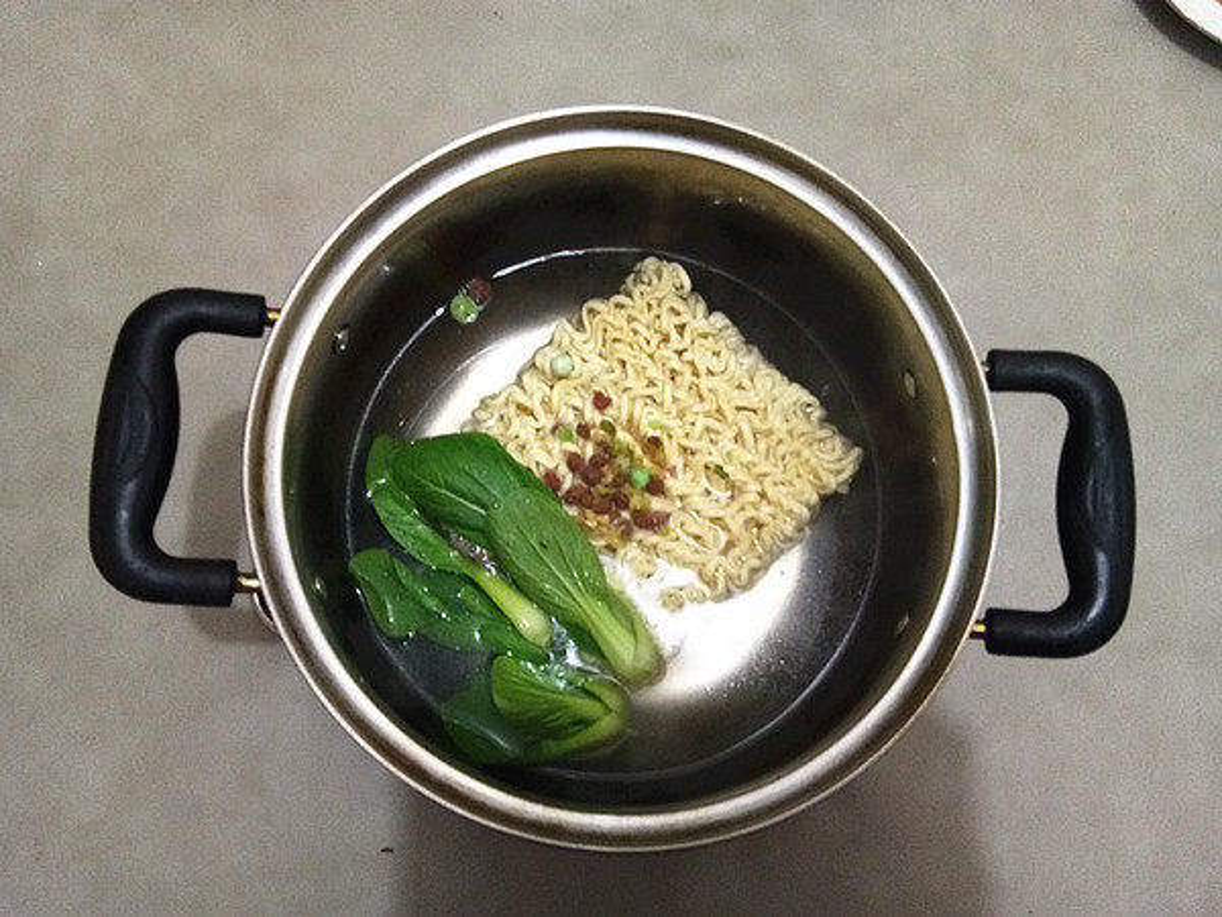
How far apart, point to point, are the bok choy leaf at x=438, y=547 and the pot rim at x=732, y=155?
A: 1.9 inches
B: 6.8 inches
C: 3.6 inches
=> B: 6.8 inches
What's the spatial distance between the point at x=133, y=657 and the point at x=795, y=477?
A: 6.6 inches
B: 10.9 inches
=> B: 10.9 inches
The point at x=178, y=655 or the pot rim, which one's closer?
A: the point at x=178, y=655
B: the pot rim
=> B: the pot rim
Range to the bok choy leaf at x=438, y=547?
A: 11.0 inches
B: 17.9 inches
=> B: 17.9 inches
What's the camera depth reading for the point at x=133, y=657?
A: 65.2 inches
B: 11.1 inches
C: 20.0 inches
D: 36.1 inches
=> C: 20.0 inches
